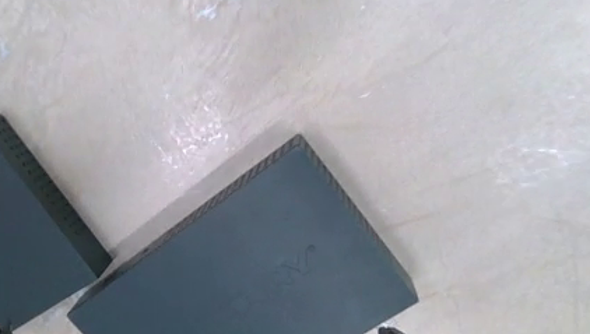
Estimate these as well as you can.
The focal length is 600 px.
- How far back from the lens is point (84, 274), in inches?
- ~11.9 in
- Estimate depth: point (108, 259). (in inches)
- ~12.7 in
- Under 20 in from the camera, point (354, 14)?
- Yes
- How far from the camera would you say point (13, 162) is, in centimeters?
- ~29.1 cm
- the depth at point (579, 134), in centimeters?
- ~30.1 cm
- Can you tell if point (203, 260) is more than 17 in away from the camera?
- No
